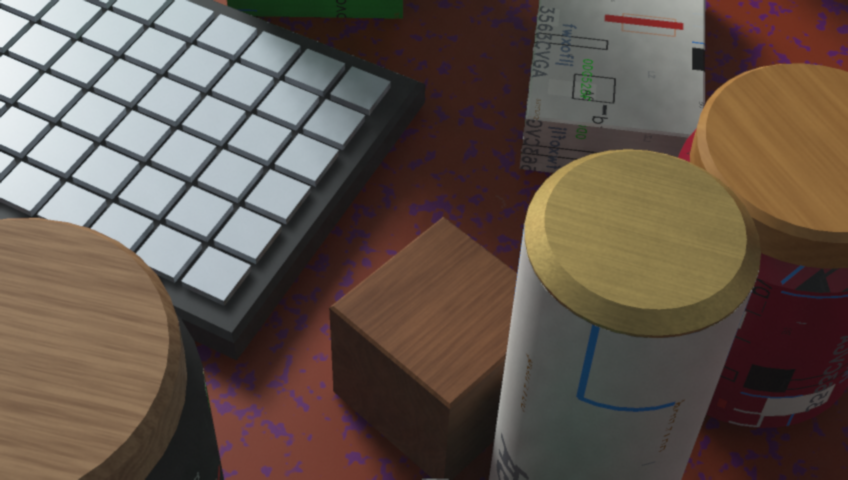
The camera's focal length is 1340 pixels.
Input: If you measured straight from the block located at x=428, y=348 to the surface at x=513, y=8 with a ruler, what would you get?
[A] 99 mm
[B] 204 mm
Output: [B]
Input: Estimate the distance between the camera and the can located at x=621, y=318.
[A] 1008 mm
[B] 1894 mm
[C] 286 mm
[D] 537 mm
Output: [C]
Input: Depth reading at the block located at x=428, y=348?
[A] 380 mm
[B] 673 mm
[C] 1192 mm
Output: [A]
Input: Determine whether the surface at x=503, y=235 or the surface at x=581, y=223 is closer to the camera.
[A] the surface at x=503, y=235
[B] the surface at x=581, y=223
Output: [B]
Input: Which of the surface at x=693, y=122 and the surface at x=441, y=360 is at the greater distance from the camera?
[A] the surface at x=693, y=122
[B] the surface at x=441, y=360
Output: [A]
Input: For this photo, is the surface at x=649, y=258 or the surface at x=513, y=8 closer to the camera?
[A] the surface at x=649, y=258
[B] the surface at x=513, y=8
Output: [A]
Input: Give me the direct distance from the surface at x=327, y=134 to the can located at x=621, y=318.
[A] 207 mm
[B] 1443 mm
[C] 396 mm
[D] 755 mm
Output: [A]
